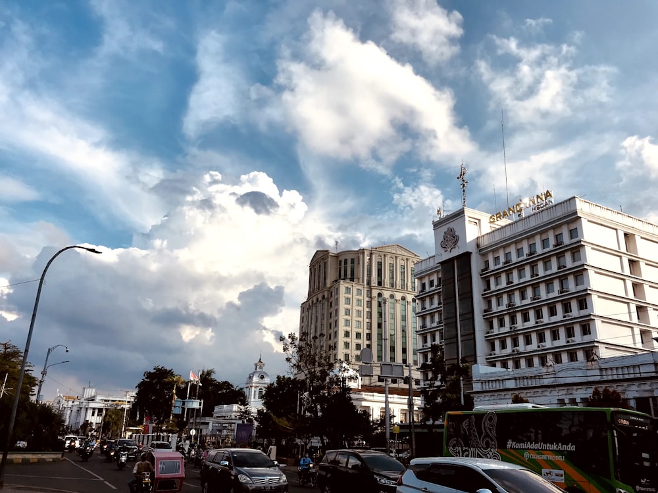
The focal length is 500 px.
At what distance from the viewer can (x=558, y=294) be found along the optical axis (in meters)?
55.2

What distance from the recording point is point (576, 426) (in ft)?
52.1

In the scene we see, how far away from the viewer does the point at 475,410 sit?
2089 centimetres

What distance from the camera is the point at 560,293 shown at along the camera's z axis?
54875 mm

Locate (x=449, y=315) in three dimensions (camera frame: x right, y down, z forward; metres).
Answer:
(16.51, 9.45, 68.75)

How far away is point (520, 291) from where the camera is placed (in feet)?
197

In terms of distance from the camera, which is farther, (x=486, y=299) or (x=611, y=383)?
(x=486, y=299)

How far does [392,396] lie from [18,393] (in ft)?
166

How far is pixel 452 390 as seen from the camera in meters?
39.2

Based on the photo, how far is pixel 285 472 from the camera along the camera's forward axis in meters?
41.4

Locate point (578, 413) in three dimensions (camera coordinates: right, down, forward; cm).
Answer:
(798, 533, 1598)

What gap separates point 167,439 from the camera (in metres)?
75.7

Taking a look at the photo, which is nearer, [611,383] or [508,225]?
[611,383]

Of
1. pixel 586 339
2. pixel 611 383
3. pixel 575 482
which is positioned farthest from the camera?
pixel 586 339

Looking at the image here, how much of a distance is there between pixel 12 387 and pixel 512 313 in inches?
2471

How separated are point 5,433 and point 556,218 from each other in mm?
55695

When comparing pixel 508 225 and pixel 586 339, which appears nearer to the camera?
pixel 586 339

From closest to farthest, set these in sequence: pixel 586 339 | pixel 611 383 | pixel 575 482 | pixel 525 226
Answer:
pixel 575 482, pixel 611 383, pixel 586 339, pixel 525 226

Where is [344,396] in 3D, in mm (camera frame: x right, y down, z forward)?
(1340, 12974, 43344)

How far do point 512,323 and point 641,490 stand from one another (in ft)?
159

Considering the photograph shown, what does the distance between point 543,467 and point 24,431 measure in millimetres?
41651

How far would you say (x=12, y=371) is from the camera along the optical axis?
62219mm

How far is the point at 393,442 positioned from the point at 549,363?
16246 millimetres
